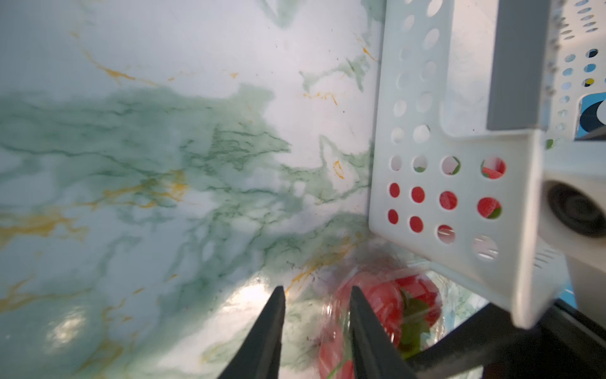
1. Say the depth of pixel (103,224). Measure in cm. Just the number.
7.7
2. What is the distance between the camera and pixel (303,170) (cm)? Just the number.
11.9
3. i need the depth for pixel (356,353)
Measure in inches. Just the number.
3.2
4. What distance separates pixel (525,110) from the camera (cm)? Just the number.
6.6
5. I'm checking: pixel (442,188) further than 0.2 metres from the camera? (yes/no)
No.
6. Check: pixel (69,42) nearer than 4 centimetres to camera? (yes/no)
No.
